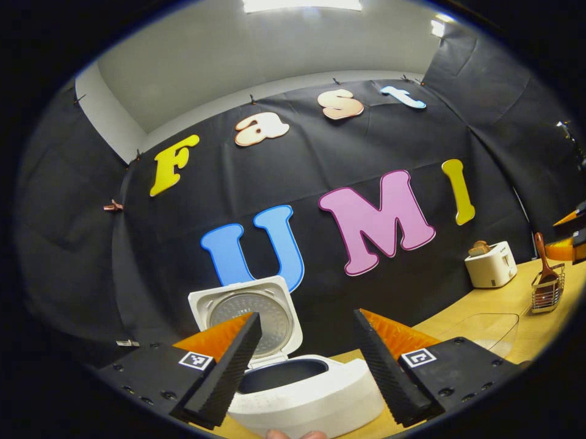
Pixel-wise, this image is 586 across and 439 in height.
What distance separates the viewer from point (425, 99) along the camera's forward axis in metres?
0.637

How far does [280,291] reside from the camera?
1.313 feet

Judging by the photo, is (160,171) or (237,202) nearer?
(237,202)

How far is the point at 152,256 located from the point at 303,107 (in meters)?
0.970

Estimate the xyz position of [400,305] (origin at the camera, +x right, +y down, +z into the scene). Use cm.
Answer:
(35.7, 32.7, 52.1)

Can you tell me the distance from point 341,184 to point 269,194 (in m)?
0.241

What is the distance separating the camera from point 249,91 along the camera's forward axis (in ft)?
3.907

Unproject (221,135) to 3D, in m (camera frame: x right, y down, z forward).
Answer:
(-0.336, -0.441, 0.786)

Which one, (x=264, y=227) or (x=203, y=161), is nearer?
(x=264, y=227)

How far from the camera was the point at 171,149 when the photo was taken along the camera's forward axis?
80.6 centimetres

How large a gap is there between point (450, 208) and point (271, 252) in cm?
66.6

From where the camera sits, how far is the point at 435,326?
0.437 meters

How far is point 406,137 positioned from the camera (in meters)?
0.639

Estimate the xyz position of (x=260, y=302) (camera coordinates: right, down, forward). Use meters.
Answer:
(-0.072, 0.200, 0.380)

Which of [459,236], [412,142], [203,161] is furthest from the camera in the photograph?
[203,161]

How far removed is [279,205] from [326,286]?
0.323m

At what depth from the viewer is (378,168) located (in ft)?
2.032

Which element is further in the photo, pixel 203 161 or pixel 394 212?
pixel 203 161

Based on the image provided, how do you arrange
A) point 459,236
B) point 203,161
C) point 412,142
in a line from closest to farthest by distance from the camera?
point 459,236 → point 412,142 → point 203,161

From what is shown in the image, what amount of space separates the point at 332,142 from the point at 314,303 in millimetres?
644

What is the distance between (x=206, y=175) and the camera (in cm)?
70.7

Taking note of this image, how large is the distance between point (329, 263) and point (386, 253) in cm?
18.0

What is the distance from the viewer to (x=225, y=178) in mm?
684
